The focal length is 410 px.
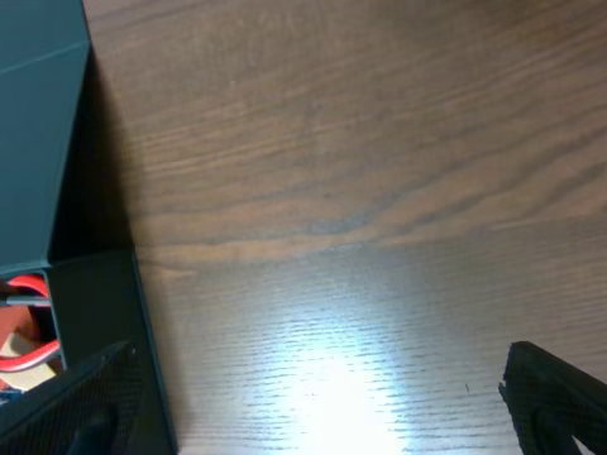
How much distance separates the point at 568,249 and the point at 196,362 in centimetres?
28.2

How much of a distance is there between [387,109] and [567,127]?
110 mm

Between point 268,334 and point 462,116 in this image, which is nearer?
point 462,116

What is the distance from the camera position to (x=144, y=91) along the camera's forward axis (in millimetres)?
319

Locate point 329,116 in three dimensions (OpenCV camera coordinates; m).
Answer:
(0.018, -0.076, 0.281)

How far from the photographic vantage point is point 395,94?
0.877 ft

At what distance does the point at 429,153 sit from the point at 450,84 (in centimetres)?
4.5

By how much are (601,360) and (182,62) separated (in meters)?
0.351

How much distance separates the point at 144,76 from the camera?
31.8cm

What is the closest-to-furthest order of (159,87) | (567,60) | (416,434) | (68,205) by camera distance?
(567,60), (416,434), (159,87), (68,205)

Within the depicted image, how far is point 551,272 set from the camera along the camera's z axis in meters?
0.253

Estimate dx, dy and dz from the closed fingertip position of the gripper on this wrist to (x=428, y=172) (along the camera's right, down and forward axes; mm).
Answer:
(79, -71, 172)

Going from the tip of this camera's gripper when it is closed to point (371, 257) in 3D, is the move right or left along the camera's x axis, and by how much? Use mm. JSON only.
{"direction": "right", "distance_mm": 44}

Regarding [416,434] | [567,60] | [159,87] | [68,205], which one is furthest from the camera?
[68,205]

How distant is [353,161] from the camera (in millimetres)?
280

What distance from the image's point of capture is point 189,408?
340 millimetres

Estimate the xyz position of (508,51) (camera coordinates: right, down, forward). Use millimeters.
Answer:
(127, -109, 245)

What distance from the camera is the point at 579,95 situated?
0.237m

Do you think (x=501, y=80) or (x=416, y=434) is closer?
(x=501, y=80)

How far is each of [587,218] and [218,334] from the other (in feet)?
0.886

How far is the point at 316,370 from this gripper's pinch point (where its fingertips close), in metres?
0.222

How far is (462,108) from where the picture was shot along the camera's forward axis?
0.257m

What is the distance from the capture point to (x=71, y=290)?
271mm

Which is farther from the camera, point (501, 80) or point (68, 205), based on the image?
point (68, 205)

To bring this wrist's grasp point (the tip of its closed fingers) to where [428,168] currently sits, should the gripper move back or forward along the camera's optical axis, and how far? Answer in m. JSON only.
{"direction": "forward", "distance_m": 0.172}

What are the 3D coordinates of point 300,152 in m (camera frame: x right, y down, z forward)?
(-0.002, -0.053, 0.290)

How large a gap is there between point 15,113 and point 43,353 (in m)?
0.191
